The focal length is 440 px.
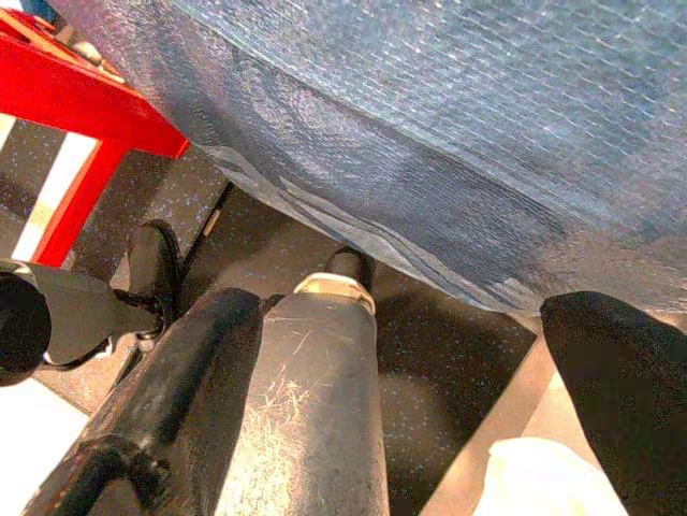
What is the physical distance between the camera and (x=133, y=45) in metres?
0.192

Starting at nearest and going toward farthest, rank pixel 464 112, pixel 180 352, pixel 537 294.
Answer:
pixel 180 352 → pixel 464 112 → pixel 537 294

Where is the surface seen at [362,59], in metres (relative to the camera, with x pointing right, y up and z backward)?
(0.004, 0.044, -0.099)

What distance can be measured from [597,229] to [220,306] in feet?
0.320

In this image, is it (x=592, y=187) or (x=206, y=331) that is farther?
(x=592, y=187)

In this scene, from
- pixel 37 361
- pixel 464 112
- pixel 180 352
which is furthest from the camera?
pixel 37 361

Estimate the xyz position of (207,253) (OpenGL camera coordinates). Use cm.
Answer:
(-19.9, 0.2, -63.8)

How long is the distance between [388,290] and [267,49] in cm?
51.2

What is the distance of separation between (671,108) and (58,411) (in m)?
0.843

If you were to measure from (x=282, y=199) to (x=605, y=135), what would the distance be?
223 millimetres

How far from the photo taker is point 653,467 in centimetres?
6.9

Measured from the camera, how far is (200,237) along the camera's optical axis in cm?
63.8

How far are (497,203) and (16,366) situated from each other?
1.136 feet

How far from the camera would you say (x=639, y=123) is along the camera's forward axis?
8.2 centimetres

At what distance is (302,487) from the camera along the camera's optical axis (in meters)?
0.110

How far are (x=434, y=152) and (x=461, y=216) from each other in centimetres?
3.8

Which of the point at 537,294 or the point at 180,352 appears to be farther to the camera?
the point at 537,294

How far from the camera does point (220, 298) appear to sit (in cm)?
8.5

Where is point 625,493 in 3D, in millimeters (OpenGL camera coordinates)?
(49, -42, -75)

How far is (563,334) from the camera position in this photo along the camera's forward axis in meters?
0.094

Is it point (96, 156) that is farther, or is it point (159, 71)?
point (96, 156)

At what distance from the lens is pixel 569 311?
0.091 m

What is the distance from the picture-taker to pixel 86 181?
1.700 feet
